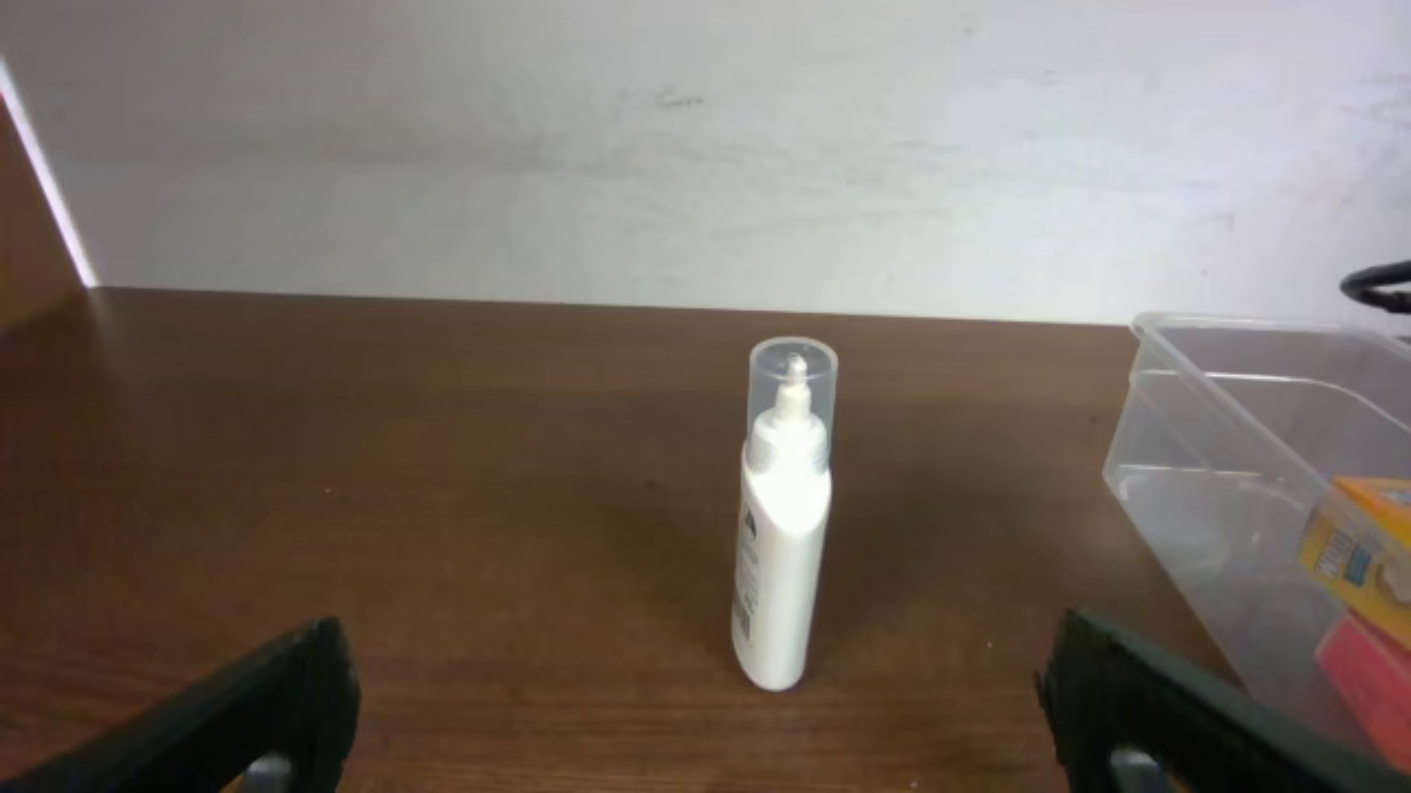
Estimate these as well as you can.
Edge to edge, the bottle spans 30 millimetres.
The depth at the yellow box is 240 millimetres.
The container near (1319, 408) lies at roughly 390 millimetres from the camera.
